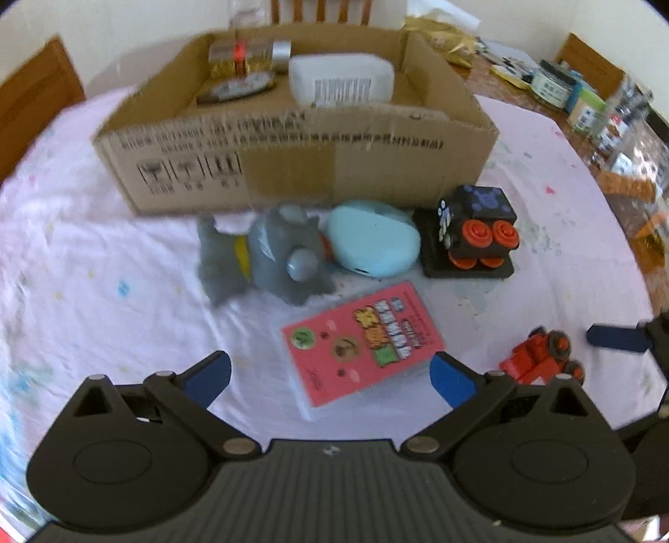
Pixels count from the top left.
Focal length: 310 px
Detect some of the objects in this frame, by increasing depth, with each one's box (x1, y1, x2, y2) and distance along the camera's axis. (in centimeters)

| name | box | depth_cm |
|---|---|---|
| red toy car | [499, 327, 585, 385] | 14.0 |
| gray plush toy | [197, 206, 334, 307] | 14.9 |
| red card box | [282, 281, 443, 407] | 15.5 |
| cardboard box | [94, 23, 498, 214] | 15.5 |
| black toy train | [414, 185, 520, 279] | 16.3 |
| white plastic container | [289, 53, 394, 107] | 22.0 |
| glass jar | [209, 39, 291, 79] | 26.2 |
| glass jar | [531, 60, 577, 110] | 34.0 |
| gold plastic bag | [403, 10, 476, 69] | 37.3 |

